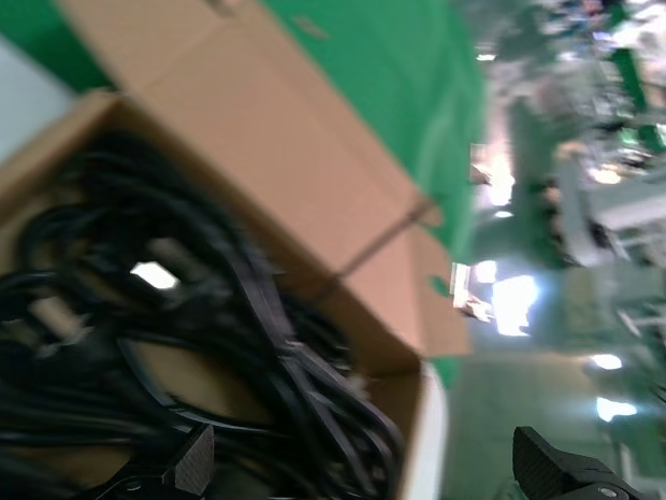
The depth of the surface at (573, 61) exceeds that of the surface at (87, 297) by 499.8 cm.
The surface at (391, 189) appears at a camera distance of 41.1 cm.
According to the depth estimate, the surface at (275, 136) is 27.7 cm from the camera.
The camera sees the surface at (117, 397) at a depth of 18.3 cm.
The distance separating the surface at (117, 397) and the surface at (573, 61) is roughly 635.5 cm.
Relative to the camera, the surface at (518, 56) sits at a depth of 383.5 cm.
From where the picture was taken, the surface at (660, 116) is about 384.1 cm away.
